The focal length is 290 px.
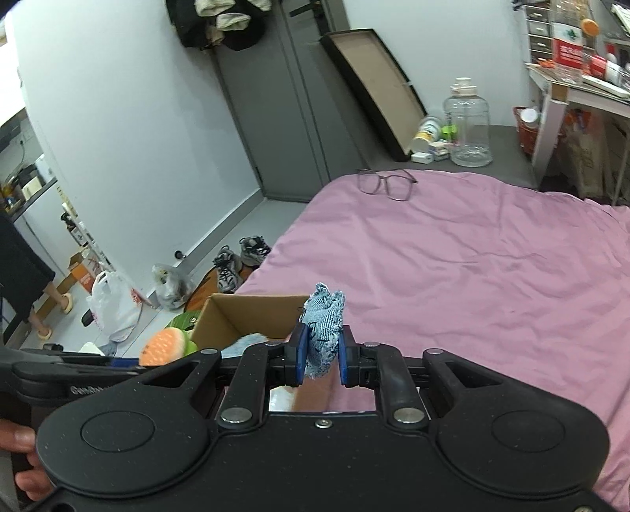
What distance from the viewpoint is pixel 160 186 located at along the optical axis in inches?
47.61

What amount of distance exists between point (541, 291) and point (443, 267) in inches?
6.17

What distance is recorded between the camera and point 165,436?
0.044 meters

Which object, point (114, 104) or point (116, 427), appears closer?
point (116, 427)

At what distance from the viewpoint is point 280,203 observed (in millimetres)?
1688

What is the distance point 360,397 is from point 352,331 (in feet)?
0.314

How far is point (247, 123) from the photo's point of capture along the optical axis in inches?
56.80

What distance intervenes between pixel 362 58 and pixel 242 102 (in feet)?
2.803

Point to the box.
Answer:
(244,317)

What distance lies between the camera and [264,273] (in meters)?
0.508

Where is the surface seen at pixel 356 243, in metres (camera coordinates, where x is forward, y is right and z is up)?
(0.502, 0.056, 0.027)

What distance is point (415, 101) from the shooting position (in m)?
0.917

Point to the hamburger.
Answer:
[165, 347]

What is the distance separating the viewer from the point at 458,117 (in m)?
0.616

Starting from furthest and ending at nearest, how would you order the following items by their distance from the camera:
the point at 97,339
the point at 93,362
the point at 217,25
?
1. the point at 97,339
2. the point at 217,25
3. the point at 93,362

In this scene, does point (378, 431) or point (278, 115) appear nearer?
point (378, 431)

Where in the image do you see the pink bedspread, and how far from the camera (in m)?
[473, 276], 0.388 m

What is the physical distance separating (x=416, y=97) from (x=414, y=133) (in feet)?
0.692

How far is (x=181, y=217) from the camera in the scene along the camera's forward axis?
1.344 metres

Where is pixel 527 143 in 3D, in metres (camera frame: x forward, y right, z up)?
(0.613, 0.556, 0.317)

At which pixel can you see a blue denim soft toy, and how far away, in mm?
(323, 329), 134 mm
